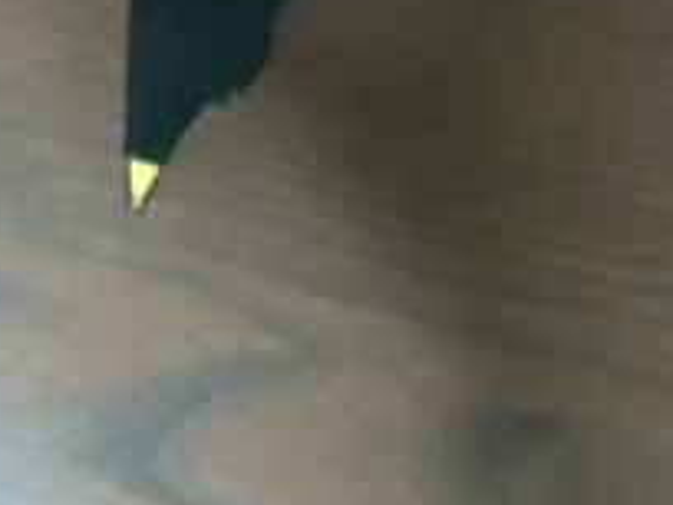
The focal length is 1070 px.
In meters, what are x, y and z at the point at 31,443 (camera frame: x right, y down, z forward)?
(-0.079, 0.049, 0.275)

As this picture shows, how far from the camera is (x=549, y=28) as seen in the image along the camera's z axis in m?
0.32

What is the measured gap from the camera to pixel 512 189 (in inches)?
12.51

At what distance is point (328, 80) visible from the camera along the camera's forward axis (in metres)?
0.30

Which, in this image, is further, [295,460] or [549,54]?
[549,54]

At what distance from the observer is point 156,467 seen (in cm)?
28.5

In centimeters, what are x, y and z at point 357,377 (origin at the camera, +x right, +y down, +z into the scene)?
(0.5, 3.4, 30.2)

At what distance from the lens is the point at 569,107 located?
12.74 inches

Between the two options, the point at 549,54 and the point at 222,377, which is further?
the point at 549,54

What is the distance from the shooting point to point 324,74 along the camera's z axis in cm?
30.1

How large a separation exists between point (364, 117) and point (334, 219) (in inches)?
1.19

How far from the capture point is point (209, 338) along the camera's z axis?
0.29 m

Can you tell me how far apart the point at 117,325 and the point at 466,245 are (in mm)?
101

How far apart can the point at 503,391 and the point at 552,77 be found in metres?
0.09

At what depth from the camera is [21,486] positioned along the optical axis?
0.901 ft

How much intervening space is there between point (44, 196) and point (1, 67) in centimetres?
3.6

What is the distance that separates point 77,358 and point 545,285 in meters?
0.14

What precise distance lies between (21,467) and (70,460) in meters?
0.01

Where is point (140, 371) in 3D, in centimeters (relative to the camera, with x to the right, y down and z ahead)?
(-5.2, 3.1, 28.4)

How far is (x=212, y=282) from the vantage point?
0.953 ft
